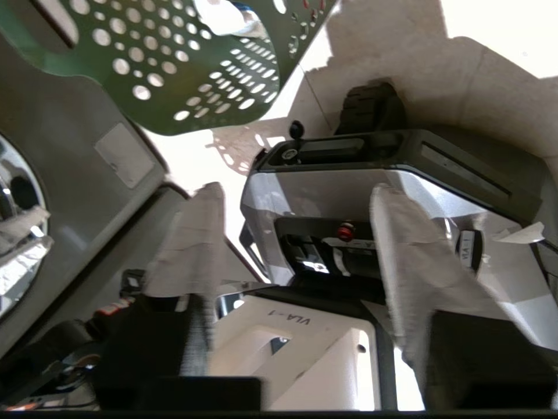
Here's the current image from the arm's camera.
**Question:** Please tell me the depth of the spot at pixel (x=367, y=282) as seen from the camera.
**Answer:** about 0.551 m

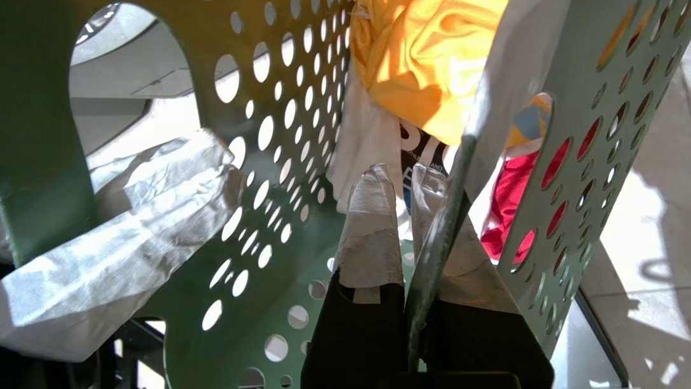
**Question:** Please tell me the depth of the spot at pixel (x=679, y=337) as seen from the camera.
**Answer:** about 0.583 m

